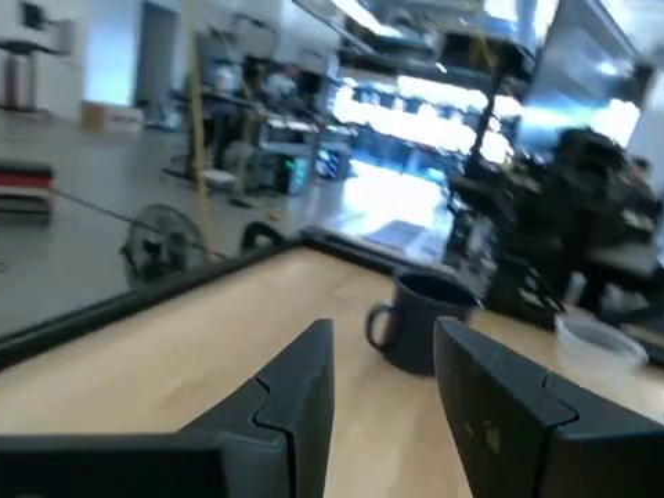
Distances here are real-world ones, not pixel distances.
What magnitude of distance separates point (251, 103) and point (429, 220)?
7.356 ft

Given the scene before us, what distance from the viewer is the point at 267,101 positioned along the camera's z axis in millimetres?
4856

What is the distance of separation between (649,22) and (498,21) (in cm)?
116.8

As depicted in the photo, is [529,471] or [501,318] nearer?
[529,471]

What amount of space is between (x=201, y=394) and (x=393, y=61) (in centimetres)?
502.7

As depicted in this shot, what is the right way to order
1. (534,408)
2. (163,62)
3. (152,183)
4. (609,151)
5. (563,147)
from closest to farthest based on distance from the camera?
(534,408) < (609,151) < (563,147) < (152,183) < (163,62)

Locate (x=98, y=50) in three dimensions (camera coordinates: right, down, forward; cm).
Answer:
(-274.6, -233.9, 530.8)

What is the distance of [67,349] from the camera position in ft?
1.307

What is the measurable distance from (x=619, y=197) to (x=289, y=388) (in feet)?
1.869

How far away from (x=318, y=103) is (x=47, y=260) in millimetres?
3250

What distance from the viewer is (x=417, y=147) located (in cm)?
473.6

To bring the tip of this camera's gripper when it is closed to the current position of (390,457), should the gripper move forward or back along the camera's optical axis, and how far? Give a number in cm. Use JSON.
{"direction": "forward", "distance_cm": 24.8}

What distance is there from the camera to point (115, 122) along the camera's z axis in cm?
555.8

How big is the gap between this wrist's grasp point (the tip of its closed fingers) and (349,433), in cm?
29.8

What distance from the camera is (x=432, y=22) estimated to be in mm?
4635

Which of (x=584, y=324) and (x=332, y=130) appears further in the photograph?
(x=332, y=130)

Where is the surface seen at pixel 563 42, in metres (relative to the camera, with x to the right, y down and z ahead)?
(1.315, -1.173, 2.507)

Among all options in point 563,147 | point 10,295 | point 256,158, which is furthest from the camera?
point 256,158

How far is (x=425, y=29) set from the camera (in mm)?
4678

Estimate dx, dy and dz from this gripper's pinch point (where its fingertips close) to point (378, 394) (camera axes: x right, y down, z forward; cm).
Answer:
(3.4, 12.3, 32.9)

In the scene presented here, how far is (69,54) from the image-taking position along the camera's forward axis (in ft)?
16.926

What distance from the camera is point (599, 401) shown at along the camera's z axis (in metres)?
0.064

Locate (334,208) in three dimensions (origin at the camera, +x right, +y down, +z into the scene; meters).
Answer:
(0.023, -0.403, 4.459)

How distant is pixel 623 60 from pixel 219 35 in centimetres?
381.6

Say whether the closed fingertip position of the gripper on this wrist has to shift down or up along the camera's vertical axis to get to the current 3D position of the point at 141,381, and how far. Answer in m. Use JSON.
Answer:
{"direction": "down", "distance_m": 0.092}

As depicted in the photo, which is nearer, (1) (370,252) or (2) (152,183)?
(1) (370,252)

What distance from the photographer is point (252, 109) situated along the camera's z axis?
15.685 feet
